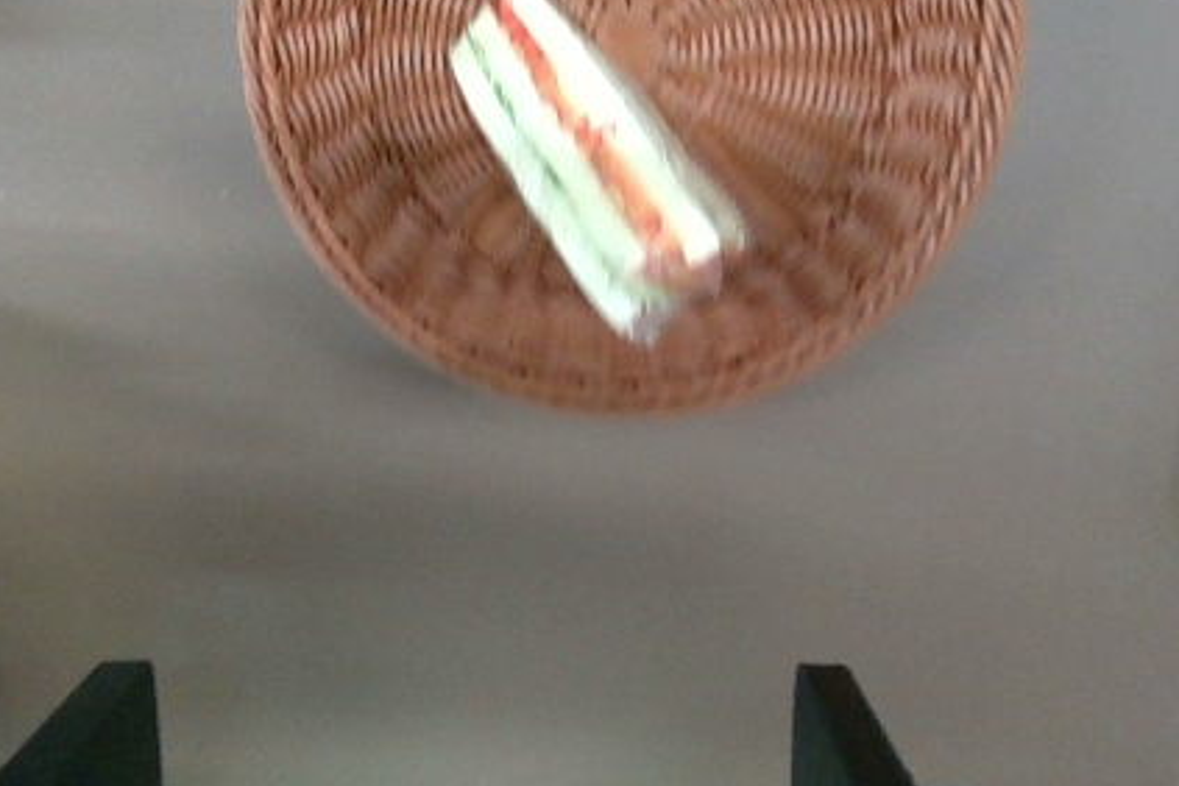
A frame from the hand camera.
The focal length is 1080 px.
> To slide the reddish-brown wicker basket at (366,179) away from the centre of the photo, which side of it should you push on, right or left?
right
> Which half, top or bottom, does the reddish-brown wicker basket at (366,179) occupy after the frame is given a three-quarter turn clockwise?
bottom
